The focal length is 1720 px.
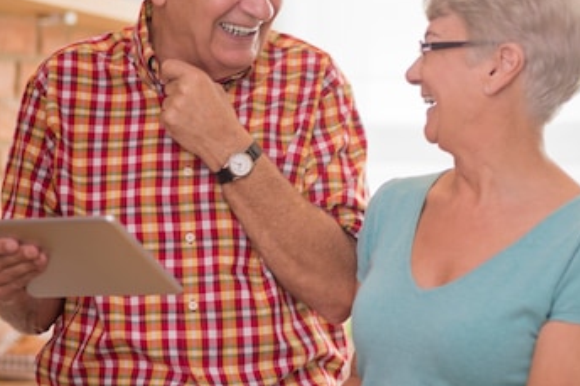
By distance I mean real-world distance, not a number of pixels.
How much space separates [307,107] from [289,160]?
0.28 ft

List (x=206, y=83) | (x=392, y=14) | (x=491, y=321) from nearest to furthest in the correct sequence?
(x=491, y=321) < (x=206, y=83) < (x=392, y=14)

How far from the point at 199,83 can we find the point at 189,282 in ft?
0.89

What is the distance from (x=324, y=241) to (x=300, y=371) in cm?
20

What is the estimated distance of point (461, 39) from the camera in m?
2.02

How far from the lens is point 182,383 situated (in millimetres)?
2292

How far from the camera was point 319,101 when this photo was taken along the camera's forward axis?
2.40 m

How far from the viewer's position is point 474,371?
6.32ft

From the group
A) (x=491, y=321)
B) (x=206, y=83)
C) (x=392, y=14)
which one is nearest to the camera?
(x=491, y=321)

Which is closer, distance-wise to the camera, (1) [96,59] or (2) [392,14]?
(1) [96,59]

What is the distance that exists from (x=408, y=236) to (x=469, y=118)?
0.54 ft

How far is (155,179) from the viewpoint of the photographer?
7.75 ft

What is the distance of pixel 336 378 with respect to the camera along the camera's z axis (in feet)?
7.95

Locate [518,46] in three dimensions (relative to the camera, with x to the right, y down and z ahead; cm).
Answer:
(27, -17, 200)

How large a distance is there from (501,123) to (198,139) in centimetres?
43

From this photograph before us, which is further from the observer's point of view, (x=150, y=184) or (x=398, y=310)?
(x=150, y=184)

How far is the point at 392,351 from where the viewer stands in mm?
1987

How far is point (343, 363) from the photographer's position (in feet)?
7.92

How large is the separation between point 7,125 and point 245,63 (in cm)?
135

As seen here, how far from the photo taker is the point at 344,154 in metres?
2.37

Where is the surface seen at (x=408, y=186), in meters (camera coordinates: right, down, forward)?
(0.15, -0.01, 2.17)

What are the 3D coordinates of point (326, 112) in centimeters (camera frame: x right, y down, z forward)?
(5, -11, 240)
